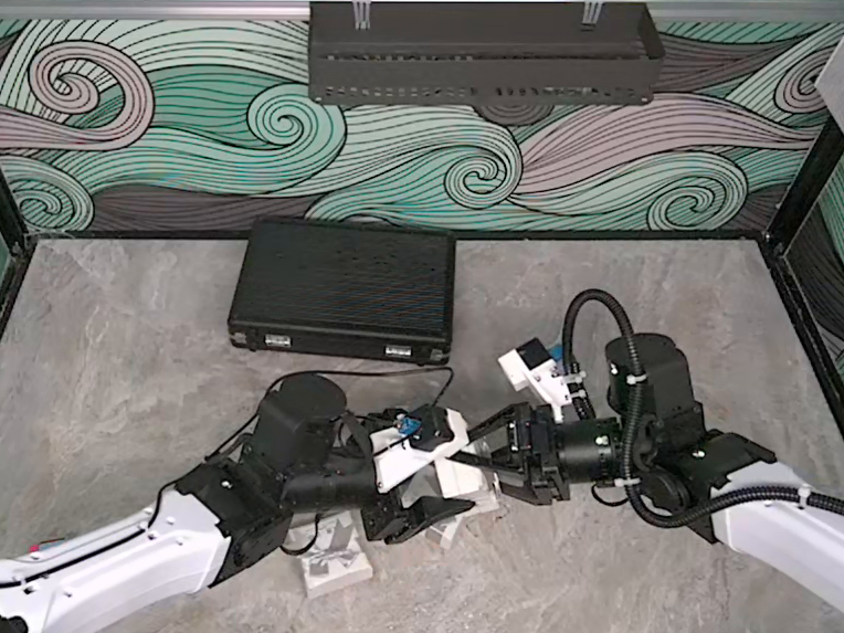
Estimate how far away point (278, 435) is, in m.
0.629
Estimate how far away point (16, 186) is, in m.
1.207
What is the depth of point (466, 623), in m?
0.862
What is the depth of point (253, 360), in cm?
109.0
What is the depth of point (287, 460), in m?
0.639
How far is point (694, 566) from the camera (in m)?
0.903
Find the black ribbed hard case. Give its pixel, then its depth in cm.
(355, 287), 116.7 cm
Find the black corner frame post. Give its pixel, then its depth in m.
(9, 228), 1.237 m
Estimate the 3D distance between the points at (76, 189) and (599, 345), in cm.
80.5
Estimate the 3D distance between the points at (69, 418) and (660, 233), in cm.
92.9
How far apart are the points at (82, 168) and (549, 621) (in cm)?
87.9
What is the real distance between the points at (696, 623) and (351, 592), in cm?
37.2
